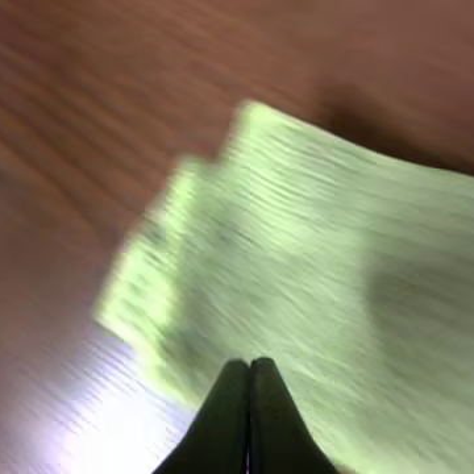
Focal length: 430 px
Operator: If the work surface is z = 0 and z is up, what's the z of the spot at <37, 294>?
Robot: roughly 0.0 cm
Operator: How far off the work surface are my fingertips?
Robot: roughly 11.0 cm
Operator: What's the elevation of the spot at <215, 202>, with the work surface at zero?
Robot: roughly 4.4 cm
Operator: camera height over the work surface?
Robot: roughly 20.7 cm
